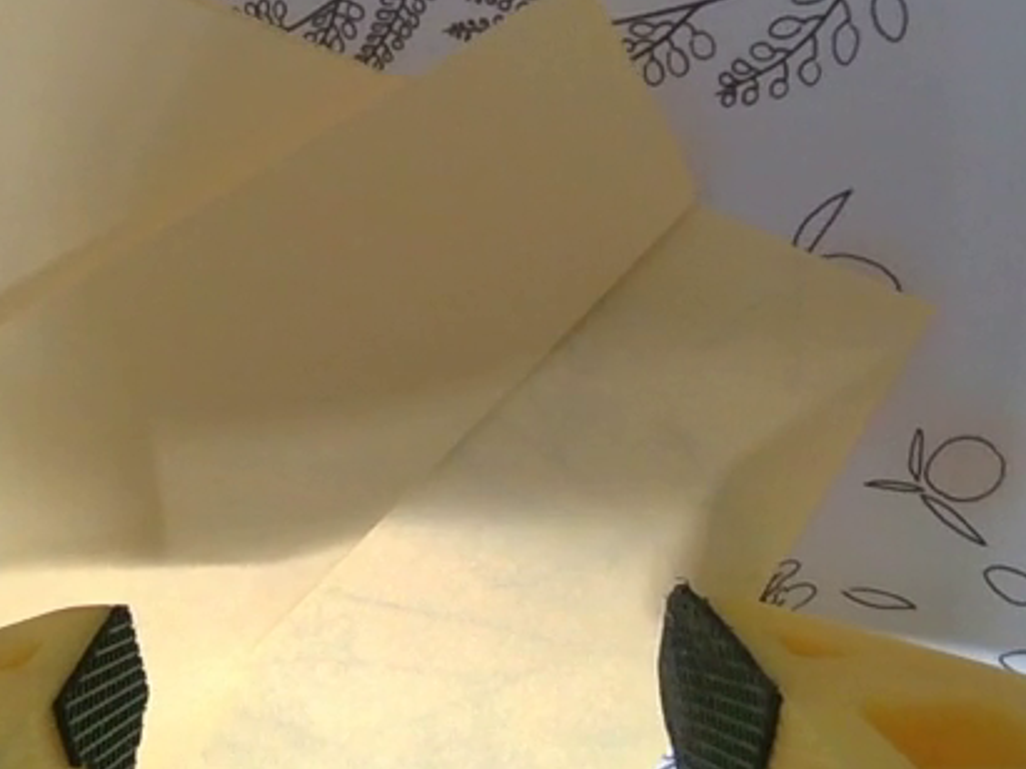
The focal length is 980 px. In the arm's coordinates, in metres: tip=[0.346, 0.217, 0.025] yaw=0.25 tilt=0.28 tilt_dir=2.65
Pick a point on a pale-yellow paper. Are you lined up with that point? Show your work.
Pale-yellow paper: pixel (378, 380)
Where the gripper would land: (427, 579)
Offset right in the picture ≈ -0.004 m
Offset up in the picture ≈ 0.024 m
Picture right, in the arm's axes = (cos(yaw), sin(yaw)) = (cos(0.25), sin(0.25)) = (0.969, 0.247)
Picture up, in the arm's axes = (-sin(yaw), cos(yaw)) = (-0.247, 0.969)
Move = offset right * picture right + offset up * picture up = -0.004 * (0.969, 0.247) + 0.024 * (-0.247, 0.969) = (-0.010, 0.022) m
Goal = tip + move = (0.346, 0.217) + (-0.010, 0.022) = (0.336, 0.239) m
Length of the move = sqrt((-0.010)^2 + 0.022^2) = 0.024 m
Lined up (within 0.02 m)? 0.024 >= 0.02, so no
